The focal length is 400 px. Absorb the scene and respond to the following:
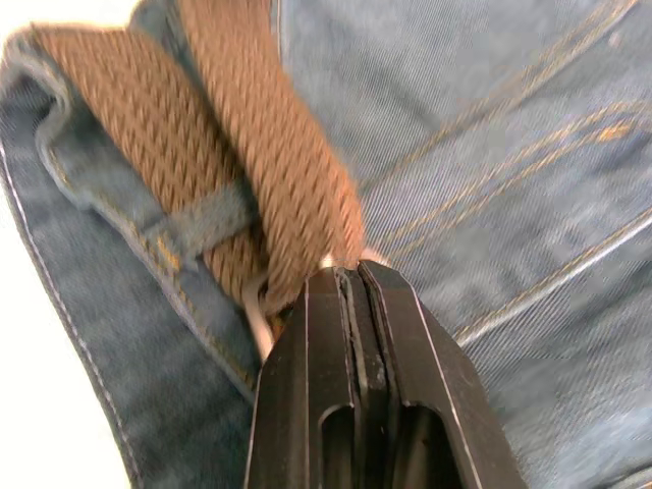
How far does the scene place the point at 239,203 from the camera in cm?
10.8

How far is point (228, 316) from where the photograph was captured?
10.5 centimetres

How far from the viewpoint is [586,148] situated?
14.3 cm

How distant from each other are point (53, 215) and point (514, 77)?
183 millimetres

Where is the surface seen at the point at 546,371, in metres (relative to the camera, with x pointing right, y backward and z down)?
(0.061, -0.110, 0.036)

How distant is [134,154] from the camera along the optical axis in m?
0.11

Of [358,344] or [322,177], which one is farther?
[322,177]

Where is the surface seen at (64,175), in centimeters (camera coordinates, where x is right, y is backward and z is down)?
(-8.0, -12.1, -2.0)

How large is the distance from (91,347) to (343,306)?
0.07m

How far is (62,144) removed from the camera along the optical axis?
0.409ft

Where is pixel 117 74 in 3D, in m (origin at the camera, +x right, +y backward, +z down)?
(-0.062, -0.118, -0.049)

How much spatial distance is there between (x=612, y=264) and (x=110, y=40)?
0.17 m

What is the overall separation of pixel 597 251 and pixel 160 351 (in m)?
0.13

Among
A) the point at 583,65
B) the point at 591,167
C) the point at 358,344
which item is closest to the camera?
the point at 358,344

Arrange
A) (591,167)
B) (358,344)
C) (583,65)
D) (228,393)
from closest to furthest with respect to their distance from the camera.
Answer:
(358,344) → (228,393) → (591,167) → (583,65)

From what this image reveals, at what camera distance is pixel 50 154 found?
12.2cm

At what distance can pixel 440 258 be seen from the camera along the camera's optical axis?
0.13 meters

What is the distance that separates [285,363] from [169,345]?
0.06 m

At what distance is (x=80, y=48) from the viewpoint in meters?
0.12

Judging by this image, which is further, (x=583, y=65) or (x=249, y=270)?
(x=583, y=65)

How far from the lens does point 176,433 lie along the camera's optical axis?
9.4 centimetres

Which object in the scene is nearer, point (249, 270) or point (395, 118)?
point (249, 270)

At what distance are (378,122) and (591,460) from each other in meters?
0.13
